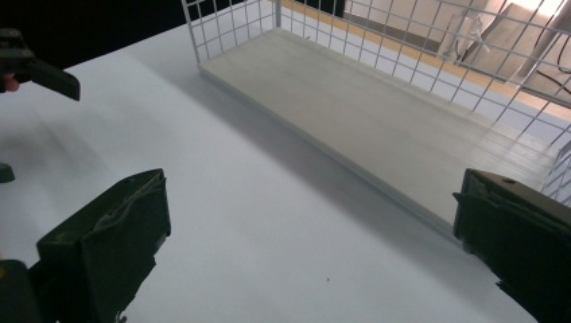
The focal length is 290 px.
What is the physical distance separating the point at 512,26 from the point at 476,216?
7.455ft

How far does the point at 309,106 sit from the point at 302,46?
0.136m

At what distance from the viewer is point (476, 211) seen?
0.079 meters

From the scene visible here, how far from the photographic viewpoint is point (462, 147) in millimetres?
286

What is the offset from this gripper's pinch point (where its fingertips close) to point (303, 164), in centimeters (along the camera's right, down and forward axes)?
(1.0, -0.3, 18.1)

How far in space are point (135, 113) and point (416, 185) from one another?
12.58 inches

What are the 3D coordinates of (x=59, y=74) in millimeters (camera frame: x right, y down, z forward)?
(-196, -75, 253)

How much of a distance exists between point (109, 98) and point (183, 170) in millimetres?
168

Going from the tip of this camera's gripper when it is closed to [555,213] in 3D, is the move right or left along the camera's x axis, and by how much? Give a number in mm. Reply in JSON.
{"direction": "right", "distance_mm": 51}

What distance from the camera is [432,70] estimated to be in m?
0.392

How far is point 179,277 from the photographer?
22.5 cm

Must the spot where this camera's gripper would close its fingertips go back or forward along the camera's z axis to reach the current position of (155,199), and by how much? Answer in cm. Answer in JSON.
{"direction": "back", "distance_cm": 3.2}

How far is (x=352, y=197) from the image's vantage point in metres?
0.267

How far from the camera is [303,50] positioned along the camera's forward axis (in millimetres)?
410

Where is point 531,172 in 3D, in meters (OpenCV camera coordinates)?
(0.224, 0.011, 0.264)

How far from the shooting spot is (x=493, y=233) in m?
0.074

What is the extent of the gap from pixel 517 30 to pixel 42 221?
229.6cm

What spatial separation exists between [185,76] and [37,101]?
18.3 cm

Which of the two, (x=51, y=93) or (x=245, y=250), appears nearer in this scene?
(x=245, y=250)

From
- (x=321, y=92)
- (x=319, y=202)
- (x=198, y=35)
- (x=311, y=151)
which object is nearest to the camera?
(x=319, y=202)

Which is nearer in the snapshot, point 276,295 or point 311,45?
point 276,295

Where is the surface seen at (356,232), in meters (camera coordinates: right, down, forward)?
(0.060, 0.059, 0.245)

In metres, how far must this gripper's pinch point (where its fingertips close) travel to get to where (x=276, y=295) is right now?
0.138

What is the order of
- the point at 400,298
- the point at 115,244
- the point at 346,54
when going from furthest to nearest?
the point at 346,54
the point at 400,298
the point at 115,244

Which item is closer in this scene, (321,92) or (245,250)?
(245,250)

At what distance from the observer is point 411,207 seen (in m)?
0.252

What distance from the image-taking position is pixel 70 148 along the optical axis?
0.314 m
